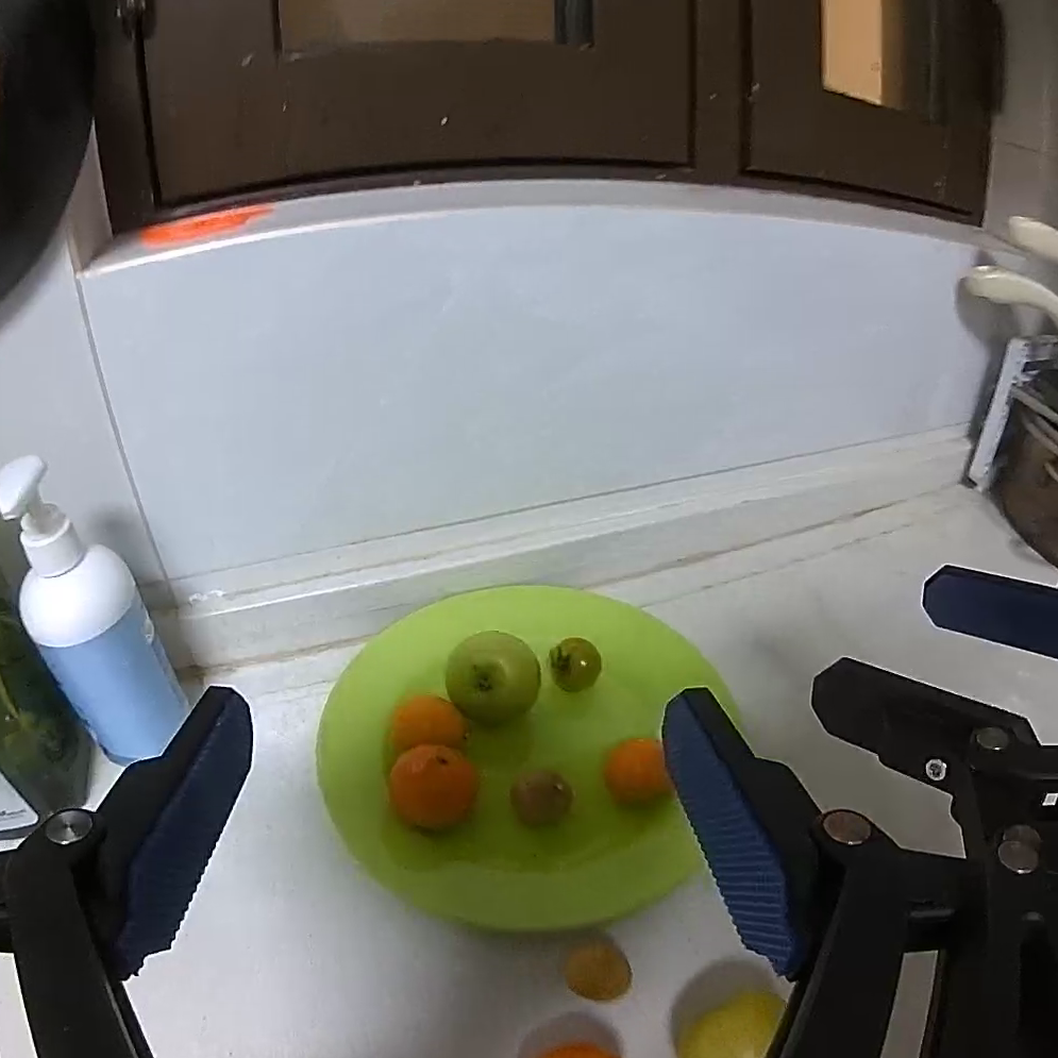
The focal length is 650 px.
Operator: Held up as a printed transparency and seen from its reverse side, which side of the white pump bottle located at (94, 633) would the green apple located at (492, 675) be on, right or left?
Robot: Left.
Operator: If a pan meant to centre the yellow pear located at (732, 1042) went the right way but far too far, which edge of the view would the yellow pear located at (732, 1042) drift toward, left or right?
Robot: Left.
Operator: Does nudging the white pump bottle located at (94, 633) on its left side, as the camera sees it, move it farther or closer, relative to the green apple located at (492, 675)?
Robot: Closer.
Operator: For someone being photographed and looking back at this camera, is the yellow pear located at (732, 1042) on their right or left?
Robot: Left.
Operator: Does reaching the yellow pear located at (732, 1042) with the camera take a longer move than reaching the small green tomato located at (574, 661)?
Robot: No.
